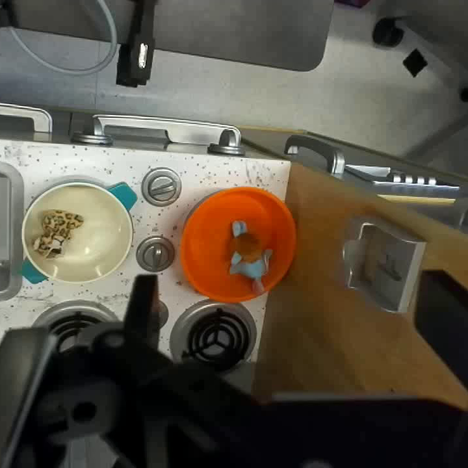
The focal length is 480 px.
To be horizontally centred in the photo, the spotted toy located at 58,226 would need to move right.
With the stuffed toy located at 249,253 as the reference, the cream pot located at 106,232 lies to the left in the picture.
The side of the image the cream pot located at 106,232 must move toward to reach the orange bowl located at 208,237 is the right.
